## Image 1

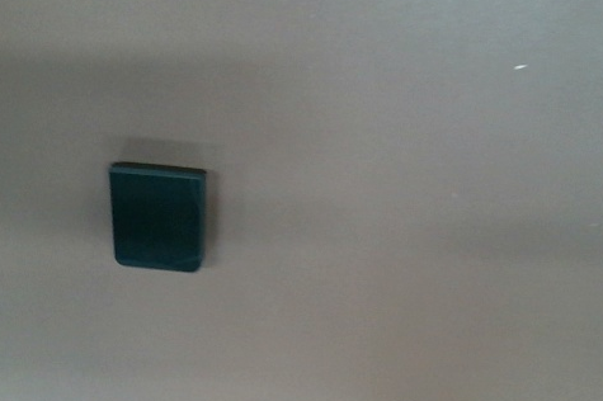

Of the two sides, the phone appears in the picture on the left.
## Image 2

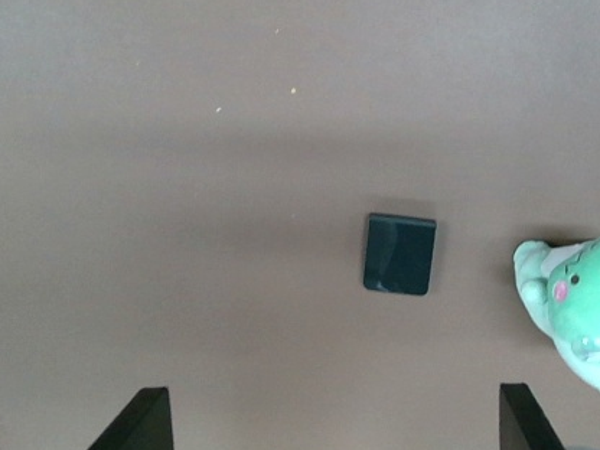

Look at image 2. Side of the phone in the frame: right.
